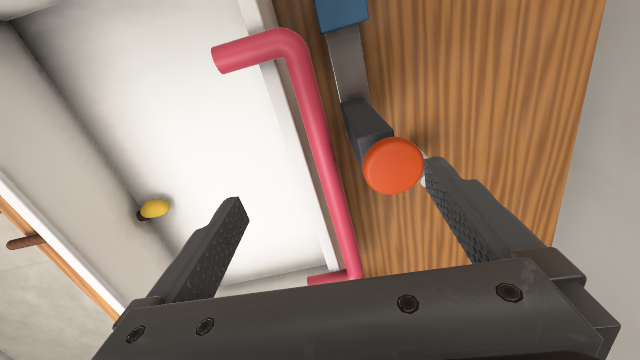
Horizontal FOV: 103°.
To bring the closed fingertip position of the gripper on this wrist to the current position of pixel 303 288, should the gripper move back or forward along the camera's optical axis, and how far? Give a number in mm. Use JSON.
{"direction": "back", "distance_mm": 87}

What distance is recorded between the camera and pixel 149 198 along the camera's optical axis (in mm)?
399

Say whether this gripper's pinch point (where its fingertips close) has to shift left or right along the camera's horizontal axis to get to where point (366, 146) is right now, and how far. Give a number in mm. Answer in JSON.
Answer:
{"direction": "right", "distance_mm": 32}

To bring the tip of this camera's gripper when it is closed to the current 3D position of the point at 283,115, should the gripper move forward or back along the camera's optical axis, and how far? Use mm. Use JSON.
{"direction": "forward", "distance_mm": 69}

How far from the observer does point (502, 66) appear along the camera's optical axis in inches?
12.98

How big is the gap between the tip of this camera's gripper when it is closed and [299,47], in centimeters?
11.1

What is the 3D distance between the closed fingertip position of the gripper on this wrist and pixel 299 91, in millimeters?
93

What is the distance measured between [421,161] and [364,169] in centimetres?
4.0

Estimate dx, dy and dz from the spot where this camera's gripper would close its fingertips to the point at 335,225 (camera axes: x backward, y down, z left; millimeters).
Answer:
(-112, 40, -11)

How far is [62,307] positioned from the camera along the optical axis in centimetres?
164.7

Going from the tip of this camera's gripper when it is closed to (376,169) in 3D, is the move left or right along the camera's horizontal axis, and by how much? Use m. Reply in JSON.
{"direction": "right", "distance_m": 0.035}

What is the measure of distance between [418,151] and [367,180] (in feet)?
0.13

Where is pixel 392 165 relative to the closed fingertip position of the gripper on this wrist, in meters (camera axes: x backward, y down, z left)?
(-0.027, -0.018, -0.046)

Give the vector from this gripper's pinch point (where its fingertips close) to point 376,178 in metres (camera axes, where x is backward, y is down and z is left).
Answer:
(-0.032, -0.008, -0.036)

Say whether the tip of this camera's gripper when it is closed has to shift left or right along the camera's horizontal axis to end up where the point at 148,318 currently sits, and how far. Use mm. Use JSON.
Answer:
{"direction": "left", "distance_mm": 54}

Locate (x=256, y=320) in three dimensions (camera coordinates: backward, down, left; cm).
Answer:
(-6.3, 3.5, 1.6)

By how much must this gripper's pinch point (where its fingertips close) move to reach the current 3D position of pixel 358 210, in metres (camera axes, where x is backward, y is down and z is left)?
(-0.275, 0.044, -0.059)

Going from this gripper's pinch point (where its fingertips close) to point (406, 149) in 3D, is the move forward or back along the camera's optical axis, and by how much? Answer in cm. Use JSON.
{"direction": "forward", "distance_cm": 2.2}

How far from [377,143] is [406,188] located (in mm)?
41

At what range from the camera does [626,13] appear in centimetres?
69.4
